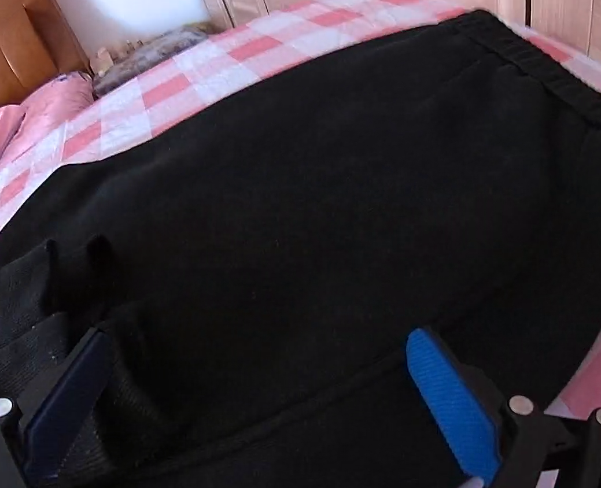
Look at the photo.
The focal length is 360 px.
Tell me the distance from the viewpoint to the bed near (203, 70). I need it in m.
0.328 m.
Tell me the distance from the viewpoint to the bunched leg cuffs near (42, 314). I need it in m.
0.114 m.
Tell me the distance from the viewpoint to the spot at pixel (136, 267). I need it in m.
0.159 m.
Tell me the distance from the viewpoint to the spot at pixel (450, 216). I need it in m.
0.139 m.
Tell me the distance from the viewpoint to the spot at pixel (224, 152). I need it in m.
0.202 m.
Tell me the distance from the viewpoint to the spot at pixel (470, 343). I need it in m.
0.107 m.
